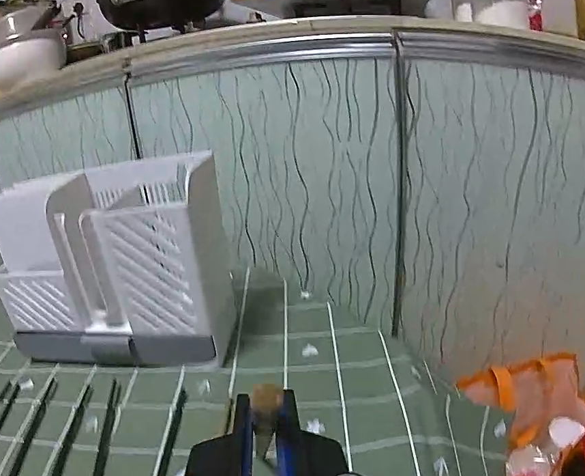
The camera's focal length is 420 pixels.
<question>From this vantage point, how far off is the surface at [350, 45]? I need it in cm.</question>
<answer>56.4 centimeters</answer>
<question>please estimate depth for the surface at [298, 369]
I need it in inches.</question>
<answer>14.7 inches</answer>
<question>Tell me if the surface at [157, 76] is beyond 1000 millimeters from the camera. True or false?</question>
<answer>False</answer>
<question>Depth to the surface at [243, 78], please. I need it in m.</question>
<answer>0.621 meters</answer>
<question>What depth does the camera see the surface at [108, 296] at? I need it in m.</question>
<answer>0.350 meters</answer>
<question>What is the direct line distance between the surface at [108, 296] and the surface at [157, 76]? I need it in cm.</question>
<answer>44.5 centimeters</answer>
